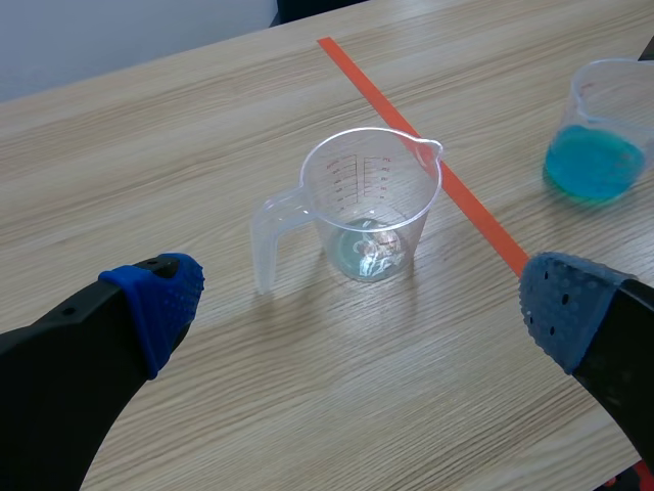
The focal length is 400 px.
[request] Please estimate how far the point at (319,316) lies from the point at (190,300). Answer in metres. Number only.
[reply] 0.209
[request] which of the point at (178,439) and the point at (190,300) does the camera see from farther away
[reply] point at (178,439)
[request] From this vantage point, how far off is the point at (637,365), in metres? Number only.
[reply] 0.076
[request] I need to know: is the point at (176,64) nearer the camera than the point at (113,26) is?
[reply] yes
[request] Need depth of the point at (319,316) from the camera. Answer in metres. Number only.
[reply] 0.307
